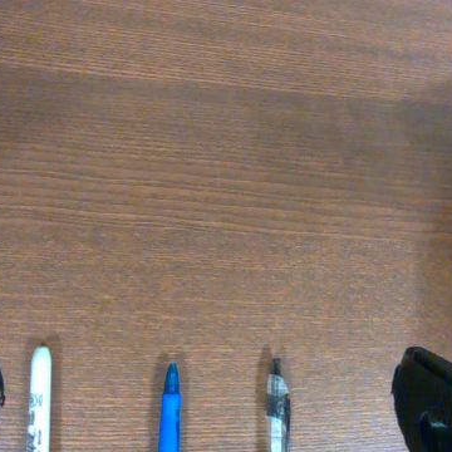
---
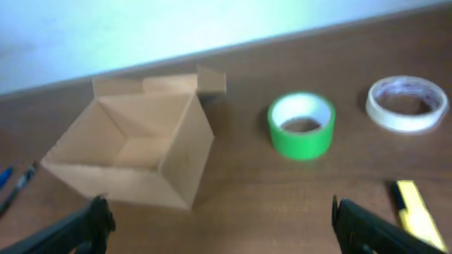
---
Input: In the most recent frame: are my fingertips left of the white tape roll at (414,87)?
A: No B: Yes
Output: B
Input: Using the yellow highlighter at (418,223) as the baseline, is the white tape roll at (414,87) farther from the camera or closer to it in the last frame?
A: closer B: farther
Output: B
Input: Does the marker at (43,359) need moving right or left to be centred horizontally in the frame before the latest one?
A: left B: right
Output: B
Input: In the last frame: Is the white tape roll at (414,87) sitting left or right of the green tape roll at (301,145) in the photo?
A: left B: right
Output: B
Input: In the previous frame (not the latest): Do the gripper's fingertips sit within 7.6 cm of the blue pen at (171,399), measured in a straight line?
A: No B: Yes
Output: A
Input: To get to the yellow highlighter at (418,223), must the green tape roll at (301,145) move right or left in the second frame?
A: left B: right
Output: B
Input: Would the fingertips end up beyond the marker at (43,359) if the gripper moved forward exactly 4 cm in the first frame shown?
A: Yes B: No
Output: B
